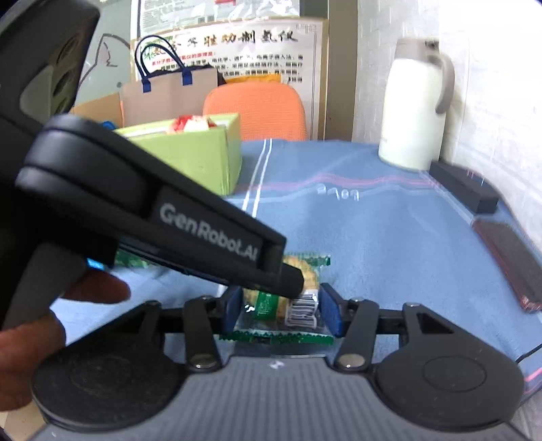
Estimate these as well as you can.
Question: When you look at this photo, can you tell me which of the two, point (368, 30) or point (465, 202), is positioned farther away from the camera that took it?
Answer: point (368, 30)

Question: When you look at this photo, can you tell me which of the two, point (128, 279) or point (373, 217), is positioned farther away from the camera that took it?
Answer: point (373, 217)

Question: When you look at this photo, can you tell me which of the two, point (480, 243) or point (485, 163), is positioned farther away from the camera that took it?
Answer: point (485, 163)

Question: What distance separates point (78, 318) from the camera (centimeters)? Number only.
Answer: 15.3

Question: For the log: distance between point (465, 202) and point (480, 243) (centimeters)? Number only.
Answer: 11.1

